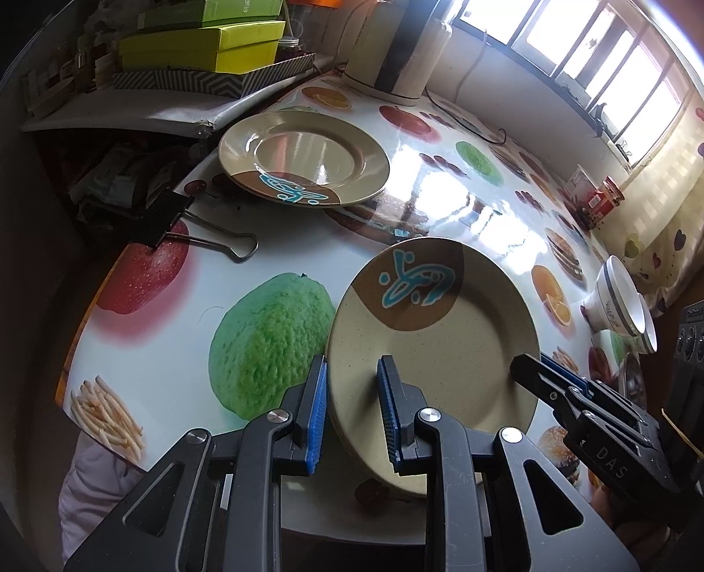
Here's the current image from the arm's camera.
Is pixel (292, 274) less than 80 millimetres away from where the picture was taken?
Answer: no
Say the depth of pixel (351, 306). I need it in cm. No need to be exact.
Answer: It's about 13 centimetres away.
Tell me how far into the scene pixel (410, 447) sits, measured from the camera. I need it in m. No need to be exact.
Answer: 0.07 metres from the camera.
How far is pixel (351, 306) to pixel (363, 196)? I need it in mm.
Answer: I'd say 97 millimetres.
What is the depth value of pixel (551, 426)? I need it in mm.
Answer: Around 165 millimetres.
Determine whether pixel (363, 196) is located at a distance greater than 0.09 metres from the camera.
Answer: yes
